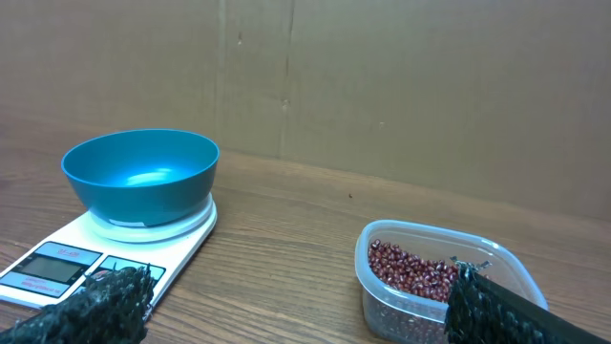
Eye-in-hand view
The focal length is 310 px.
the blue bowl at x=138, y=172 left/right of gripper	left
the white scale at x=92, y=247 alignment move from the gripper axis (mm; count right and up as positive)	(-226, -139)
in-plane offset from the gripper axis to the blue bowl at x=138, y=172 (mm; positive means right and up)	(-229, -108)
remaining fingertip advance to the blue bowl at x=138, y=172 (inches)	12
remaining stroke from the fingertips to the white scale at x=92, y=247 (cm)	19
